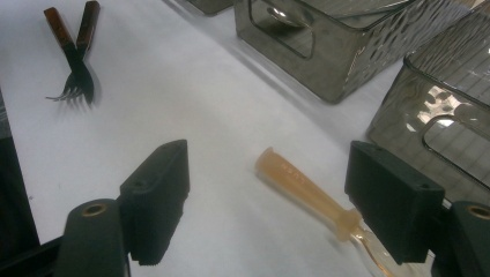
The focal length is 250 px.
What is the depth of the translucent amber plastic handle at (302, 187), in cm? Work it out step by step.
Physical span ≈ 7.9 cm
Edges: (262, 153), (354, 230)
Span in the image = √((354 − 262)² + (230 − 153)²) = 120 px
Depth = focal length × physical span / span in the image = 250 × 7.9 / 120 = 16.5 cm
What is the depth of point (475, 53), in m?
0.261
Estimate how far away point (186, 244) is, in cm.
16.8
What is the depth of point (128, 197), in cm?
6.5
